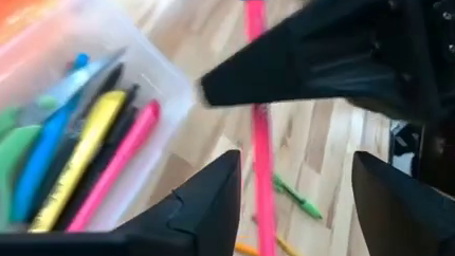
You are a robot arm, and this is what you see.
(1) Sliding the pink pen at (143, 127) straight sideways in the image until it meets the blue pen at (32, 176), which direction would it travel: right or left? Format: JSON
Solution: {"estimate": "left"}
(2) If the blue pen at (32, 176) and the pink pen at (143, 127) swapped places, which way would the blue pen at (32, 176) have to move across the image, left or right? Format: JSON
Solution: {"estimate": "right"}
